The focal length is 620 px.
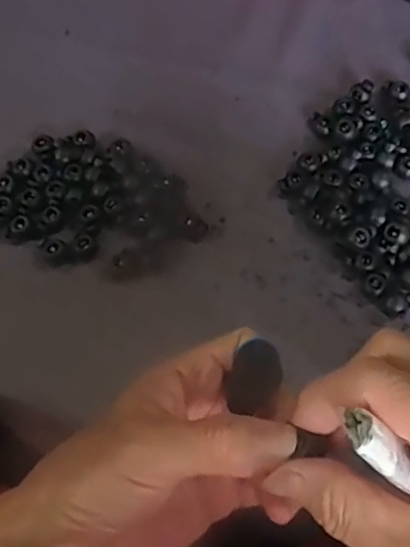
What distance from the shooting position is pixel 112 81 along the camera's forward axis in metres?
0.458

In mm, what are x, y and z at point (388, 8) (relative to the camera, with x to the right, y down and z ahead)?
(143, -208, 463)

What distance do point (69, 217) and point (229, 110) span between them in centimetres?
13.5

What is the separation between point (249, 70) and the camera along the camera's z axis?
0.451 meters

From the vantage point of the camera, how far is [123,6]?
1.616ft

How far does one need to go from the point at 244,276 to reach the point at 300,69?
17.0cm

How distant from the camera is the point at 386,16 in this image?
45.9cm

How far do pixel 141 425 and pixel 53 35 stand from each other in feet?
1.168

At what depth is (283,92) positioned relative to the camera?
1.433 feet

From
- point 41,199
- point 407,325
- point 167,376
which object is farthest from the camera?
point 41,199

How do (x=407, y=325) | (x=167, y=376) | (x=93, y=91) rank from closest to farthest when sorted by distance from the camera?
(x=167, y=376), (x=407, y=325), (x=93, y=91)

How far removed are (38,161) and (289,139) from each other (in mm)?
171

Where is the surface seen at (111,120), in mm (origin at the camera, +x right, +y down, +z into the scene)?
(-66, -109, 437)

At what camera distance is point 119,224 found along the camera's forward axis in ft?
1.301

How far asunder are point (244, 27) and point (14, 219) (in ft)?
0.749

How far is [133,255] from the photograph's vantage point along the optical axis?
38.9 cm

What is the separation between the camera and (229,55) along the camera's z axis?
460 mm

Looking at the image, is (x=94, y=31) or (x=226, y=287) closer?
(x=226, y=287)

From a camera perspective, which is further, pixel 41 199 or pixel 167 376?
pixel 41 199

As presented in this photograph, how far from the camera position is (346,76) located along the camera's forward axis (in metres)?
0.436

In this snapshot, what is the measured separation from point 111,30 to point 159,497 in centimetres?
36.9

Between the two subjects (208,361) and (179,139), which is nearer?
(208,361)

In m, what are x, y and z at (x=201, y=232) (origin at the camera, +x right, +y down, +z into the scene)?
(-0.002, -0.026, 0.394)
